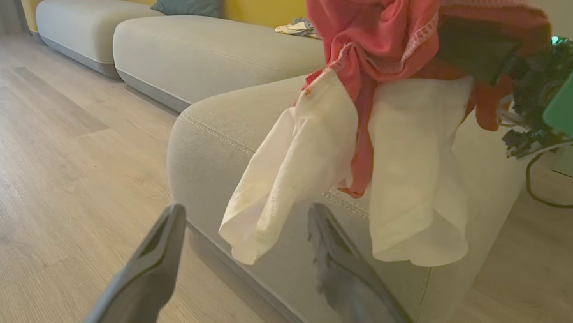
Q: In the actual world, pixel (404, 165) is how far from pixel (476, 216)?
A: approx. 299 mm
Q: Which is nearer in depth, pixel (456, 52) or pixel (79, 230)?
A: pixel (456, 52)
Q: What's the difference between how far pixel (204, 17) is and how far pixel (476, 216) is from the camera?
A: approx. 1156 mm
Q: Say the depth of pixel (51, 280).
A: approx. 597 mm
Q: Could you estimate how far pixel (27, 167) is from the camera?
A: approx. 920 mm
